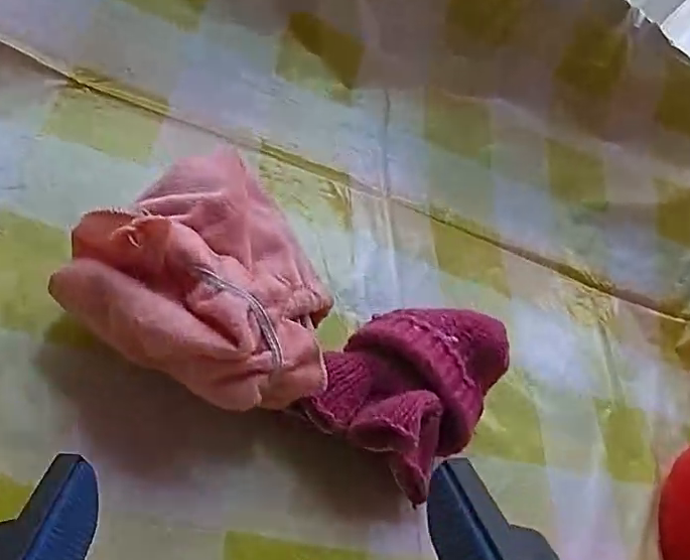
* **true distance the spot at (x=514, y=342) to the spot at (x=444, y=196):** 4.2 in
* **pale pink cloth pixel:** (x=190, y=295)
